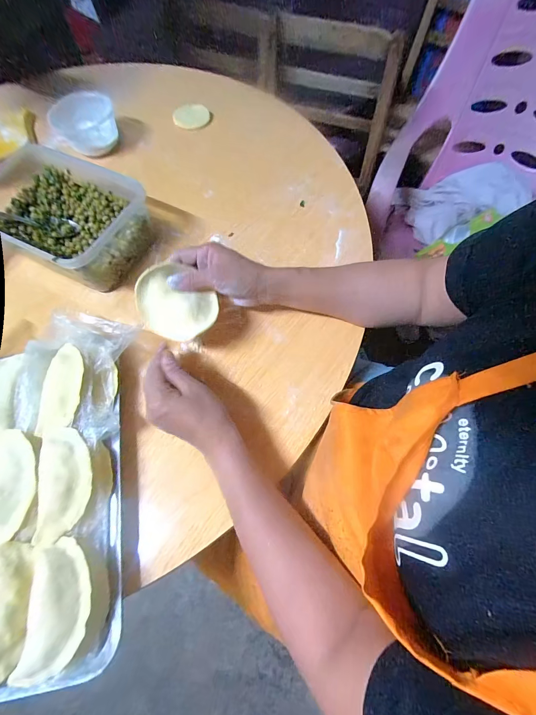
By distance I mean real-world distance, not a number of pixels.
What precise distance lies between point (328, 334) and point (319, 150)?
1.158 ft

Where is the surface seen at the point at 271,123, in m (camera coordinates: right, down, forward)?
(0.006, -0.433, 0.568)

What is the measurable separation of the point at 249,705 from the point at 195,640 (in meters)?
0.217

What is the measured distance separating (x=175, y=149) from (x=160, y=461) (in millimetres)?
563

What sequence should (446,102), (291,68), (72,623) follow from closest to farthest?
(72,623) → (291,68) → (446,102)

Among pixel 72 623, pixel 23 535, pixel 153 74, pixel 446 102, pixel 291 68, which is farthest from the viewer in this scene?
pixel 446 102

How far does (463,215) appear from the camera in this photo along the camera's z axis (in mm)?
931

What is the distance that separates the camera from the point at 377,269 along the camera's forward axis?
390mm

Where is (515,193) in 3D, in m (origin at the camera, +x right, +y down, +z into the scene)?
(0.738, -0.488, 0.915)

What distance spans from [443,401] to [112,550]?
35.2cm

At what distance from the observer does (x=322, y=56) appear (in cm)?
75.9

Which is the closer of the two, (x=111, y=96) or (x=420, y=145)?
(x=111, y=96)

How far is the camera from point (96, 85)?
0.752 m

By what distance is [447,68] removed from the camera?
2.836 ft

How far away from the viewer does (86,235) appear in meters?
0.486

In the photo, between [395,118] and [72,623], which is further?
[395,118]

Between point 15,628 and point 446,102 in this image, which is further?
point 446,102

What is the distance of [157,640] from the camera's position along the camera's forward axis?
0.904 metres

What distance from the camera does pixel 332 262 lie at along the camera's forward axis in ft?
1.576

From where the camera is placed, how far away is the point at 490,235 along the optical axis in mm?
301

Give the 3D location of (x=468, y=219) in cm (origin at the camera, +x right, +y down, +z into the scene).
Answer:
(60.4, -41.6, 92.4)

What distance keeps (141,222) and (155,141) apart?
0.834 ft

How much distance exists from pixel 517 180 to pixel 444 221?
233 millimetres
